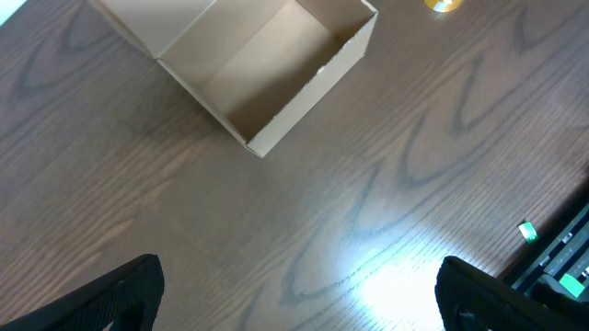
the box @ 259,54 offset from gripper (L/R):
5 centimeters left
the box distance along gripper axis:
36 centimeters
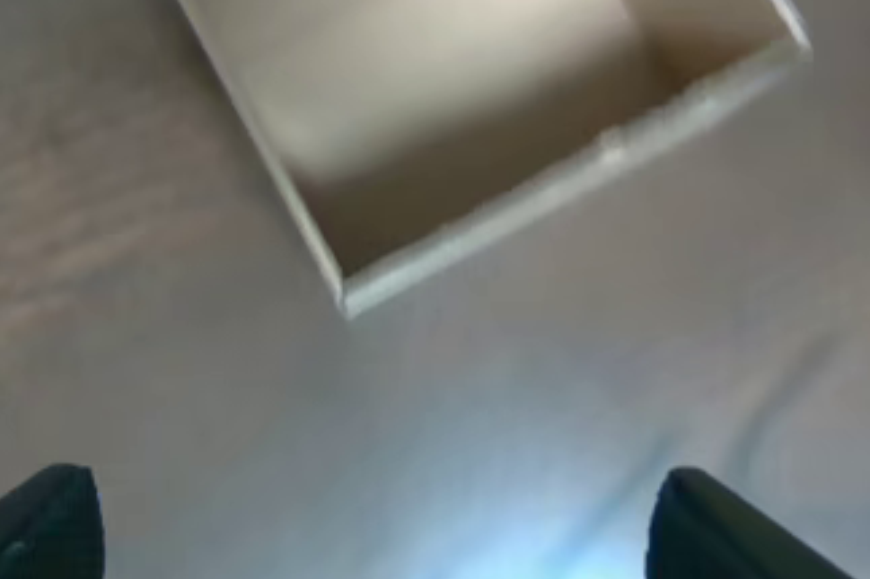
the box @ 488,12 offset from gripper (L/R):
6 centimeters right
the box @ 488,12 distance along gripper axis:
35 centimeters
